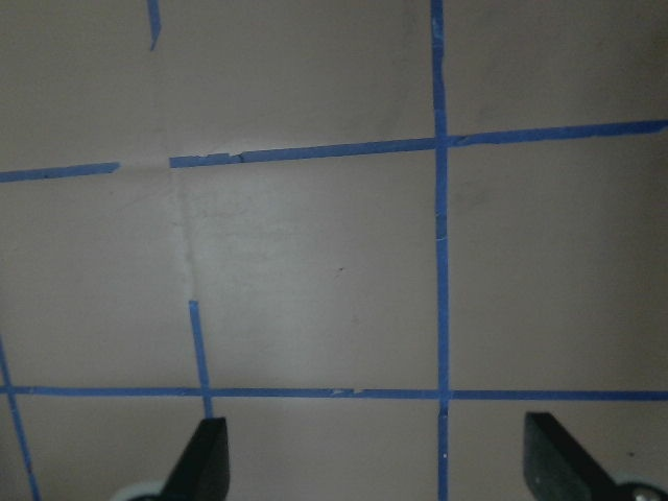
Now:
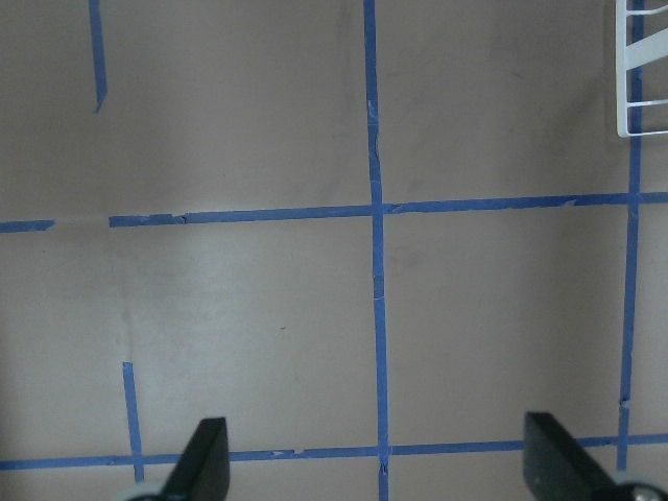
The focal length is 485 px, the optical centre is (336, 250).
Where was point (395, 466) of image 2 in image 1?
[455, 410]
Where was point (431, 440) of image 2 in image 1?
[496, 386]
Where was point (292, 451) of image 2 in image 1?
[352, 390]
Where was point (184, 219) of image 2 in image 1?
[241, 158]
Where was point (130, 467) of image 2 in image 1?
[199, 398]
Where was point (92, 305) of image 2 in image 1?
[157, 245]
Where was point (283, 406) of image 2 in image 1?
[343, 346]
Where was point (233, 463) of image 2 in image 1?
[293, 399]
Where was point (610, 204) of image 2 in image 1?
out of view
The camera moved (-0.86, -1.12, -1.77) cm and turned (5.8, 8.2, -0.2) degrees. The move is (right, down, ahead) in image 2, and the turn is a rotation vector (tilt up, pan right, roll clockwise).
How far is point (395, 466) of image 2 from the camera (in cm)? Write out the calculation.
Match in image 1: (455, 410)
Lens distortion: small
Corrected for the turn = (455, 410) rotated by (-5.8, -8.2, 0.2) degrees = (386, 462)
Shift in x = 386 - 395 = -9 px, too small to triangulate
Estimated depth ≈ 48.5 cm
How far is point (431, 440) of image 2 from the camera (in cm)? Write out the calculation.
Match in image 1: (496, 386)
Lens distortion: small
Corrected for the turn = (496, 386) rotated by (-5.8, -8.2, 0.2) degrees = (425, 435)
Shift in x = 425 - 431 = -6 px, too small to triangulate
Estimated depth ≈ 48.1 cm
